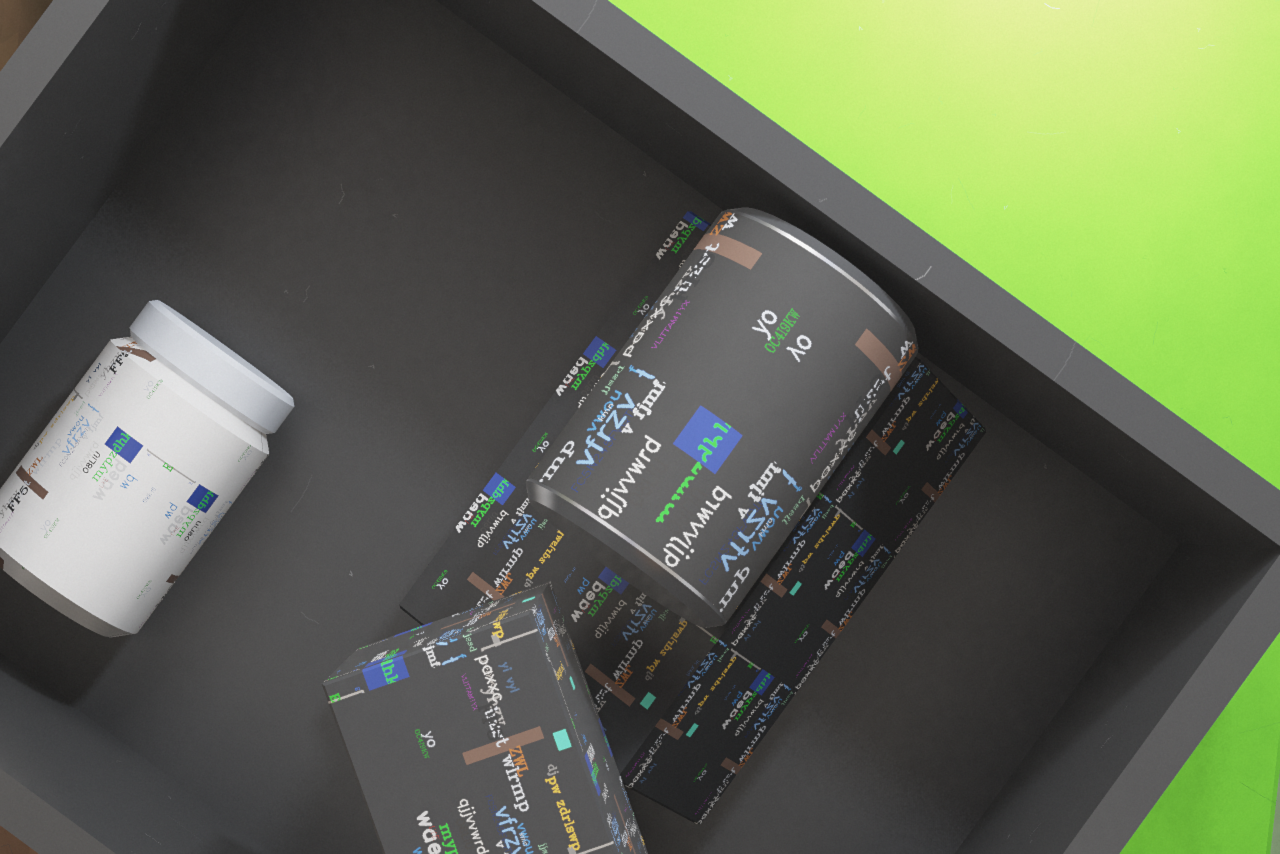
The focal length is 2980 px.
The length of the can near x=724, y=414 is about 11.7 cm.
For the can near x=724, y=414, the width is 7.3 cm.
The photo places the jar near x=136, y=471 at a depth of 97.3 cm.
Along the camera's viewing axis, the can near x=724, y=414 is 86.8 cm out.
